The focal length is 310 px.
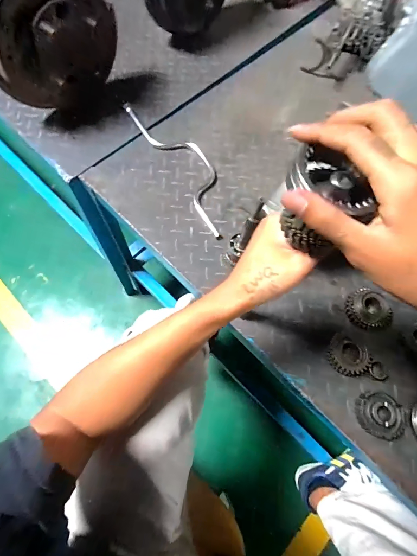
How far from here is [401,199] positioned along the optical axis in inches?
7.66

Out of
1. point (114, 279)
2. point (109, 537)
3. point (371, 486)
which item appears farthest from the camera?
point (114, 279)

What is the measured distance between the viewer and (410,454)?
1.537 ft

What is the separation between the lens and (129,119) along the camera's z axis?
675 millimetres

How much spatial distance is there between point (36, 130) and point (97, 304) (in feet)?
2.33

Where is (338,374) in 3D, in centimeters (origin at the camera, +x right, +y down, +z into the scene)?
(20.6, 15.4, 49.8)

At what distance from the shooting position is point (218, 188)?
62.5 centimetres

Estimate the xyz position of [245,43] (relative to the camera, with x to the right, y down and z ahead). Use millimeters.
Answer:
(94, -606, 806)

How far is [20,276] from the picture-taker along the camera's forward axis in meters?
1.27

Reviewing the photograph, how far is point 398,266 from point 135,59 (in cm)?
82.4

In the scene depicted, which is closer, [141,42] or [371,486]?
[371,486]

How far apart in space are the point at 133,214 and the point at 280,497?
93.6 cm

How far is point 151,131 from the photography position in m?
0.66

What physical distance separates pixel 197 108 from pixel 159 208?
0.27 meters

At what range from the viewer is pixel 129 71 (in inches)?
28.98

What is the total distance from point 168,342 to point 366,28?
87.4 centimetres

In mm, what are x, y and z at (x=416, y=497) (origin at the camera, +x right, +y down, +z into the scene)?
(296, 313, 447)

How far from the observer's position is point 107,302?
1214 millimetres

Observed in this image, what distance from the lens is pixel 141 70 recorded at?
74.7cm

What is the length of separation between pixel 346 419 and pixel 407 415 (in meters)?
0.09

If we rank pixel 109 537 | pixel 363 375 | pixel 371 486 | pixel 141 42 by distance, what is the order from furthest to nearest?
1. pixel 141 42
2. pixel 371 486
3. pixel 363 375
4. pixel 109 537

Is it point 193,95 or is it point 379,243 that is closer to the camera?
point 379,243

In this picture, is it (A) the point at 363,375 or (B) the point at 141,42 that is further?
(B) the point at 141,42
